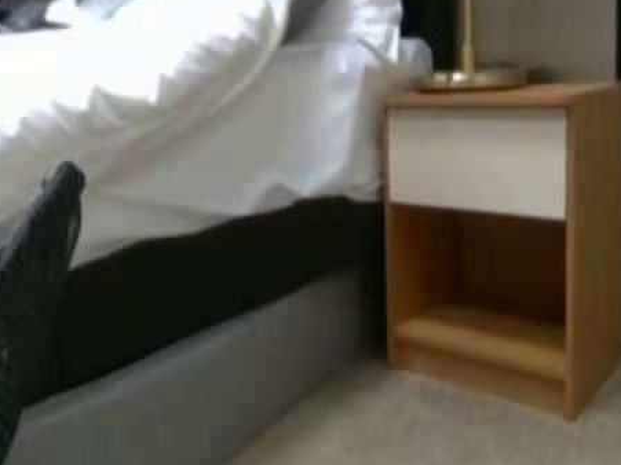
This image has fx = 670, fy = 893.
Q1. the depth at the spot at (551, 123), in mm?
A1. 1096 millimetres

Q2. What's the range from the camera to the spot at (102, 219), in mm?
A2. 883 millimetres

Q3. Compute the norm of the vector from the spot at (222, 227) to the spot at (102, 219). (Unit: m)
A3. 0.243 metres

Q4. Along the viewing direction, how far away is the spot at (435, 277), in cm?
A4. 149.7 centimetres

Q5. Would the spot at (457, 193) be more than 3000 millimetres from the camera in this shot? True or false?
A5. false

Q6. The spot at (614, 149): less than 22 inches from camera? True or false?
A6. false

